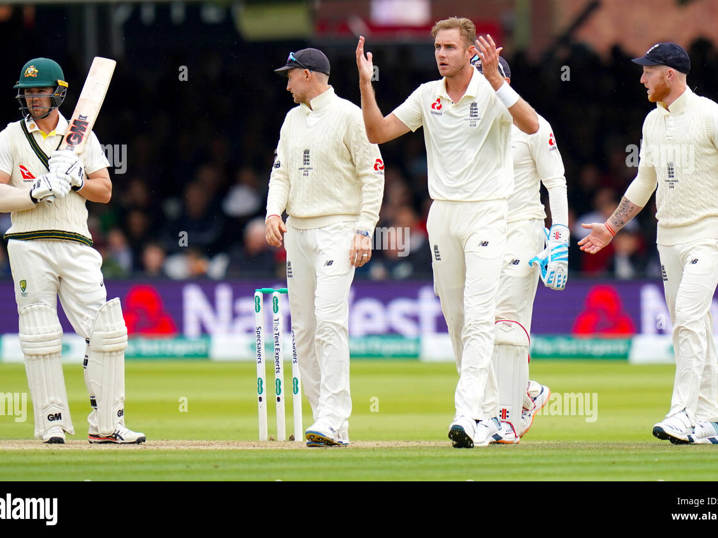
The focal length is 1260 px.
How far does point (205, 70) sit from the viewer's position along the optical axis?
17654 millimetres

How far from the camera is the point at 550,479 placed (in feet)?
18.7

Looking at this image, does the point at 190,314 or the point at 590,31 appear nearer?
the point at 190,314

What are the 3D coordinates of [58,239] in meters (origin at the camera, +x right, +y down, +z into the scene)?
(-1.68, -0.17, 7.08)

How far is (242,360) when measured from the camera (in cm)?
1439

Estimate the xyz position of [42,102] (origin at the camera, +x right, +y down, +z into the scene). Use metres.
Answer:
(-1.79, -0.94, 7.15)

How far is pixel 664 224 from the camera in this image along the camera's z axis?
24.5ft

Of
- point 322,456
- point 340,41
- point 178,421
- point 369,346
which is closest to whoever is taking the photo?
point 322,456

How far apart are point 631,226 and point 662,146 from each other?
8458mm

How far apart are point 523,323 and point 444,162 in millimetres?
1127

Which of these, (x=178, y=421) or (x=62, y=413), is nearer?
(x=62, y=413)

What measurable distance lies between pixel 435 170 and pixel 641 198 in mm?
1545

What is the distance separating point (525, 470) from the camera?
19.4 feet

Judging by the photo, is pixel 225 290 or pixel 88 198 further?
pixel 225 290

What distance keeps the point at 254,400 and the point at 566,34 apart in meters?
10.4

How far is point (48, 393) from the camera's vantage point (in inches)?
280

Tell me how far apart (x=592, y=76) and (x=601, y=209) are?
2.49 metres

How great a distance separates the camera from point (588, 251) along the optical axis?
752 cm

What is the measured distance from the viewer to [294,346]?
7427 millimetres

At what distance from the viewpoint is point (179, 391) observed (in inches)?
452

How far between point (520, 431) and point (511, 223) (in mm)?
1234

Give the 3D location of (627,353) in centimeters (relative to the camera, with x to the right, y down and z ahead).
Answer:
(302, 94, 1413)

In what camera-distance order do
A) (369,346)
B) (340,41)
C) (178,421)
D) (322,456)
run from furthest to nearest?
(340,41), (369,346), (178,421), (322,456)
